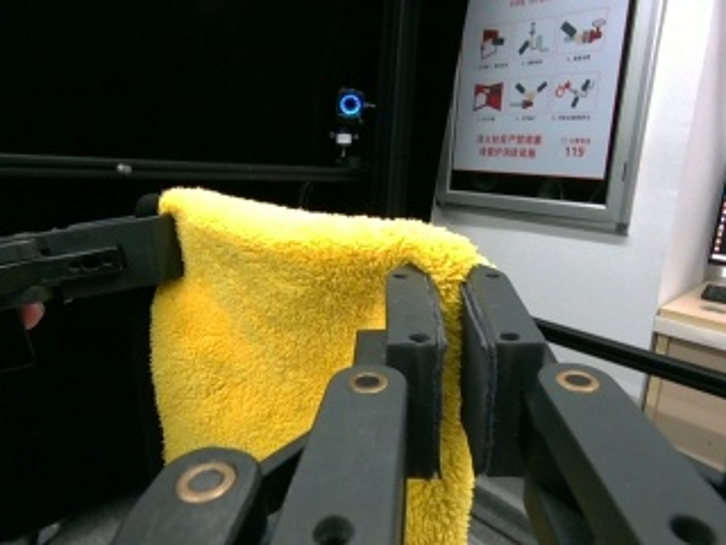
- excess range of the spot at pixel (x=32, y=205) relative to the spot at pixel (x=300, y=384) (inches): 33.6
- excess range of the spot at pixel (x=661, y=164) relative to the cloth at (x=284, y=330) (inches): 37.5
- excess range of the spot at pixel (x=672, y=344) relative to the spot at pixel (x=268, y=364) (inches): 38.1
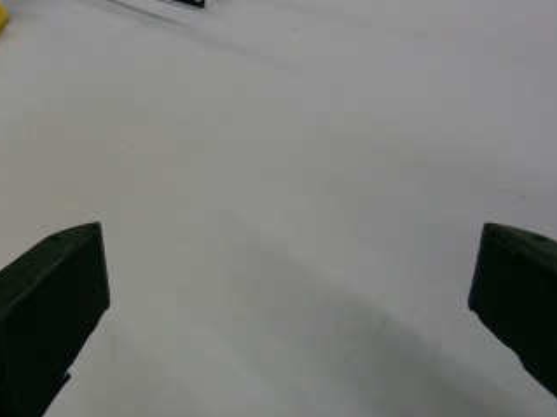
- excess range of the spot at pixel (x=98, y=79) relative to the spot at pixel (x=332, y=173) (inches): 3.1
- excess range of the spot at pixel (x=329, y=116) relative to the spot at pixel (x=446, y=274) (inches): 2.4
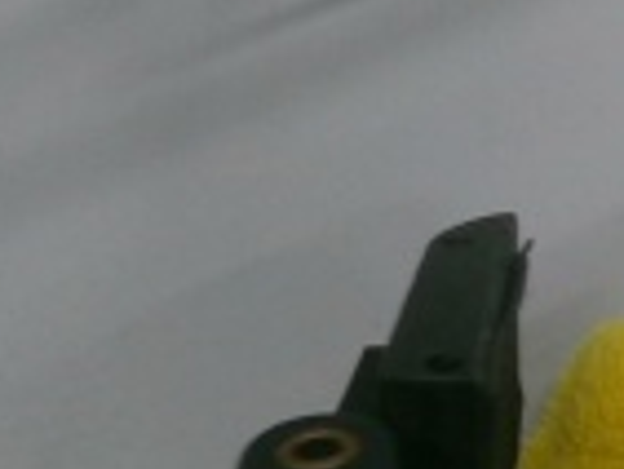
- excess range of the spot at pixel (x=413, y=152) relative to the spot at pixel (x=298, y=426) (inches): 2.5
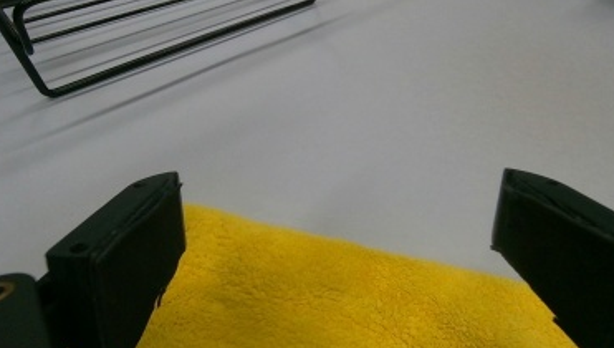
- excess range of the spot at pixel (x=492, y=9) relative to the spot at pixel (x=384, y=347) (inches): 7.2
